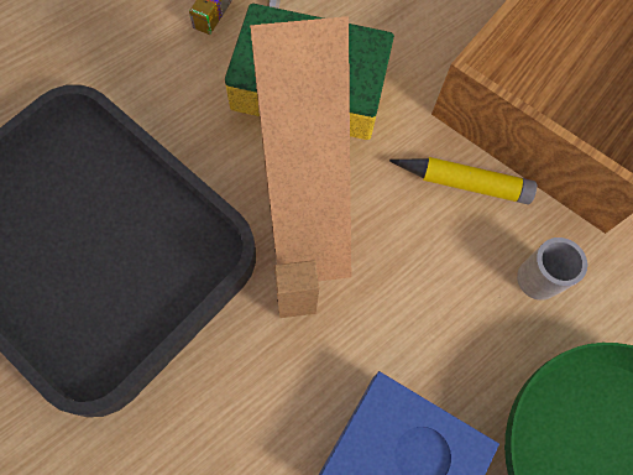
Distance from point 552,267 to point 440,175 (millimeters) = 101
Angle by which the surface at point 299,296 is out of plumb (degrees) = 1
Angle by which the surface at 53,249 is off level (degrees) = 0
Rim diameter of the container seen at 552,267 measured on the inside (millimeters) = 26
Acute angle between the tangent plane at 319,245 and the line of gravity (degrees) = 32
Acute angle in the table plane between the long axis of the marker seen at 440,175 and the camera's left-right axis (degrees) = 14
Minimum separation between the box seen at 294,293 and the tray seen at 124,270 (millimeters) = 22
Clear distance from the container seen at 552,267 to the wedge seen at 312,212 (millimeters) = 116
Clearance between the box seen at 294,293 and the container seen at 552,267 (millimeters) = 142
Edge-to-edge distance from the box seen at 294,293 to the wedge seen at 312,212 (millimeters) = 5
